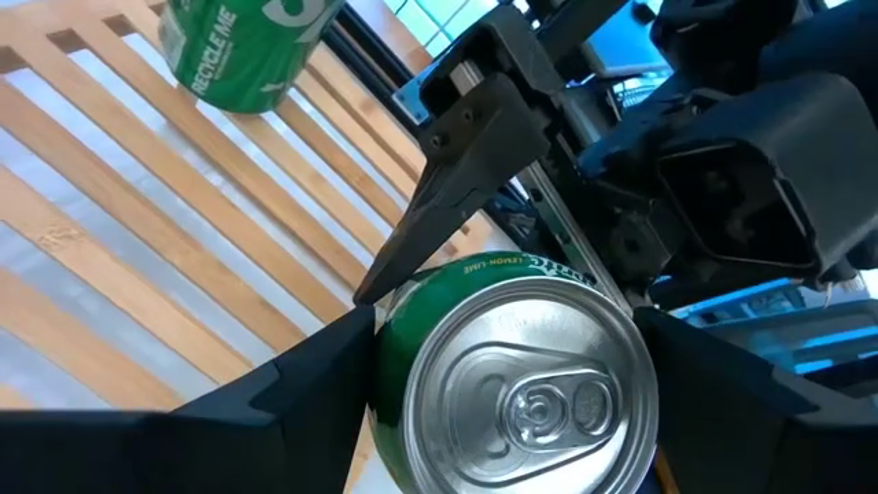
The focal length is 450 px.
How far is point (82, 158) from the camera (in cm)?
18.3
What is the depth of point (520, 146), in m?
0.140
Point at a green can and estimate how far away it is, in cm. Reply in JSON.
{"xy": [513, 404], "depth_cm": 8.3}
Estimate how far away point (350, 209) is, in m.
0.261
